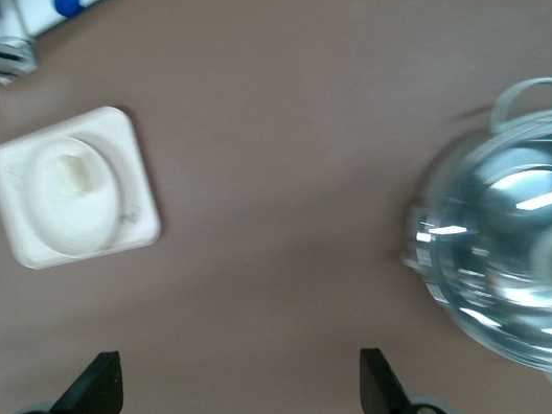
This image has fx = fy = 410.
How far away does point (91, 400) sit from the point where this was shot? 0.121m
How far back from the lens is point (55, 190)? 0.672m
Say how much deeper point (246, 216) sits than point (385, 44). 0.092m
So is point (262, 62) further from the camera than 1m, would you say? no
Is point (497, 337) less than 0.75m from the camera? yes
